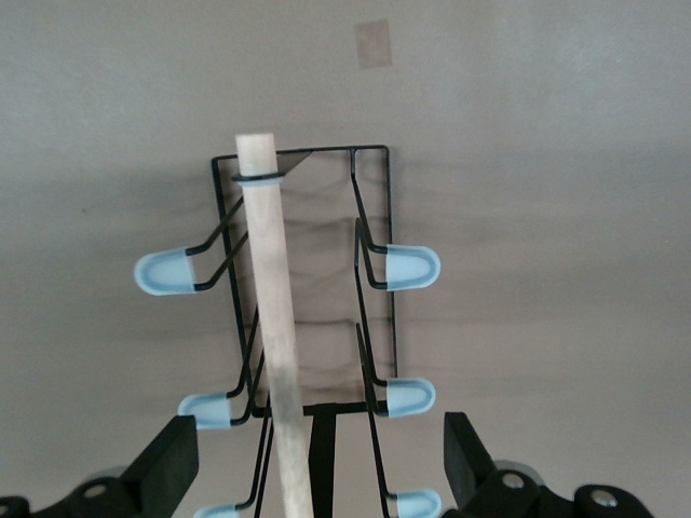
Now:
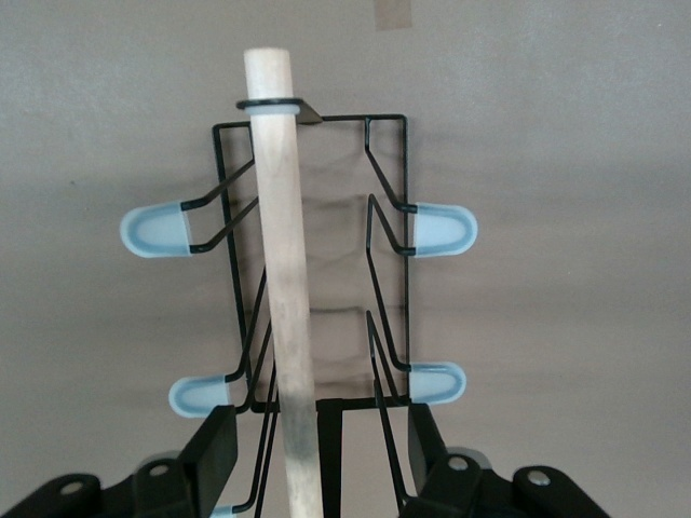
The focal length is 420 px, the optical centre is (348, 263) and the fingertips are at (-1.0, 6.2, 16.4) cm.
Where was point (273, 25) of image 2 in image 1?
[265, 66]
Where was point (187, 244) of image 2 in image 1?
[191, 283]
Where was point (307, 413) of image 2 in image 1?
[295, 426]
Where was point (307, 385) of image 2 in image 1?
[295, 403]
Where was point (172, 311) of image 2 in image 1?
[176, 326]
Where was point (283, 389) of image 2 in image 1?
[275, 406]
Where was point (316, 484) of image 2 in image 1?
[306, 484]
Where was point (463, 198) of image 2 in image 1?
[443, 218]
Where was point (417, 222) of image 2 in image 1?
[387, 262]
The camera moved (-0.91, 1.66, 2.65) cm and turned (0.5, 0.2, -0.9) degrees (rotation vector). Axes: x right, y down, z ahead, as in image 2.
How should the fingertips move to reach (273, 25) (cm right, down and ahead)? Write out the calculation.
In image 1: (265, 66)
Lens distortion: small
Without the rotation = (265, 66) rotated by (-0.5, -0.2, 0.9) degrees = (267, 69)
Disparity in y = 69 - 25 = 44 px
Pixels from centre = 69 - 263 = -194 px
Depth = (focal length × move down - pixels from centre × move ahead) / disparity = (420 × 1.66 - (-194) × 2.65) / 44 = (697.2 - (-514.1)) / 44 = 1211.3 / 44 = 27.5 cm
Right of the camera ≈ -5.0 cm
Down from the camera ≈ -15.8 cm
From the fingertips = (right, down, depth) - fingertips = (-5.0, -15.8, 27.5) - (-1.0, 6.2, 16.4) = (-4.0, -22.0, 11.1) cm
Between the fingers? no
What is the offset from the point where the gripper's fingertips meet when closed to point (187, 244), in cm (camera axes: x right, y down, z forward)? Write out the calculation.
In image 1: (191, 283)
Lens distortion: small
Without the rotation = (191, 283) rotated by (-0.5, -0.2, 0.9) degrees = (189, 284)
Disparity in y = 284 - 244 = 40 px
Pixels from centre = 284 - 263 = 21 px
Depth = (focal length × move down - pixels from centre × move ahead) / disparity = (420 × 1.66 - 21 × 2.65) / 40 = (697.2 - 55.65) / 40 = 641.55 / 40 = 16.0 cm
Right of the camera = (x - centre x) × depth / focal length = (187 - 348) × 16.0 / 420 = -6.1 cm
Down from the camera = (y - centre y) × depth / focal length = (244 - 263) × 16.0 / 420 = -0.7 cm
From the fingertips = (right, down, depth) - fingertips = (-6.1, -0.7, 16.0) - (-1.0, 6.2, 16.4) = (-5.1, -6.9, -0.4) cm
Between the fingers? no
